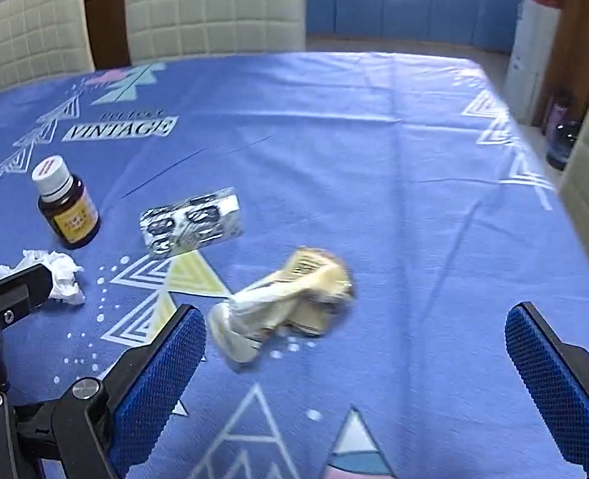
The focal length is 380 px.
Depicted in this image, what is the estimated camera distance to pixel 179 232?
0.269m

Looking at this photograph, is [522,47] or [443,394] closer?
[443,394]

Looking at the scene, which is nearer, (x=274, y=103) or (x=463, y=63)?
(x=274, y=103)

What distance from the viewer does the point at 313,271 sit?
0.664 ft

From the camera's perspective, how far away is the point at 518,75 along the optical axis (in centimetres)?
167.1

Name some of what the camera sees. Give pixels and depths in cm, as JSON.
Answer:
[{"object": "yellow wrapper", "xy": [287, 306], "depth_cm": 19.4}, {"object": "tissue", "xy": [57, 273], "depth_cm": 22.9}]

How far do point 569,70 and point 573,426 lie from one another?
6.545ft

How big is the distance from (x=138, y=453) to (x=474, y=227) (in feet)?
0.857

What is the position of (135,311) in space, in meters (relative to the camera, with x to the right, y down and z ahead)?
(-0.108, 0.050, 0.242)

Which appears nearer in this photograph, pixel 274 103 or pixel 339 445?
pixel 339 445

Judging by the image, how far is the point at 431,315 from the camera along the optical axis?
0.218 metres

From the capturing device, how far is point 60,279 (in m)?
0.228

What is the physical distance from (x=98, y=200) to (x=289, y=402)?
0.829 feet

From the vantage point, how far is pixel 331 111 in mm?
392

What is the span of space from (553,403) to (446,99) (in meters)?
0.402

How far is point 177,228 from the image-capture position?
10.57 inches

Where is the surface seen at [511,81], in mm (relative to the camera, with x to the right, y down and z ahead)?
(1184, -873, 1750)

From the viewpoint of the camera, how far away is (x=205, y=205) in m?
0.273
